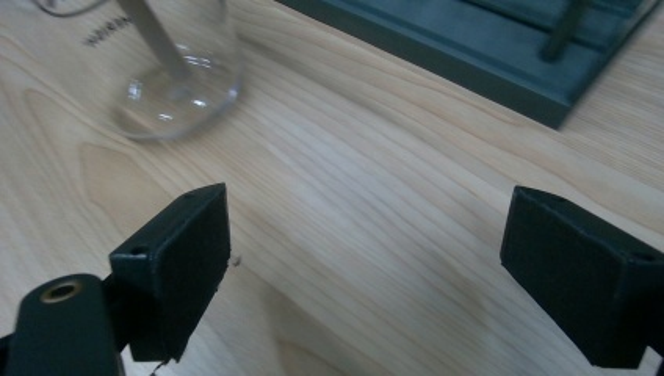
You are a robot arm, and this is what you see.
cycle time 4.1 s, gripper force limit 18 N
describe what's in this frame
Two black gripper fingers are open over a light wood-grain surface, with a clear round vessel holding a stick-like item at top left and part of a dark tray-like object at top right.
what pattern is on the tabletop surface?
light wood grain
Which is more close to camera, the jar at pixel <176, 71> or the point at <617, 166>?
the point at <617, 166>
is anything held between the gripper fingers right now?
no, nothing
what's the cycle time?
4.1 s
